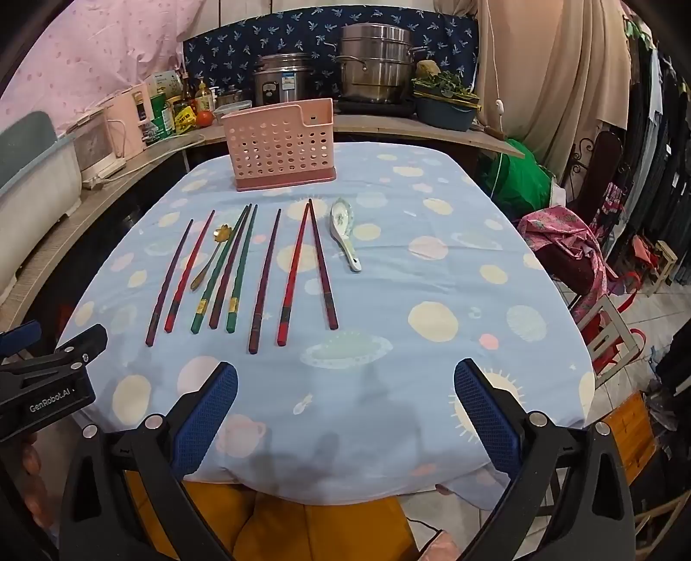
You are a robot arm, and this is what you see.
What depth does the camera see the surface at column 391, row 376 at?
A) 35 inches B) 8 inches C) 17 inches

B)

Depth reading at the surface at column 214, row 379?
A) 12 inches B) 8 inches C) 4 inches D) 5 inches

C)

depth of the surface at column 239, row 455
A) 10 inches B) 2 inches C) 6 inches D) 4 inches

C)

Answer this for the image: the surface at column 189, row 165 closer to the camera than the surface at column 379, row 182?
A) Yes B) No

B)

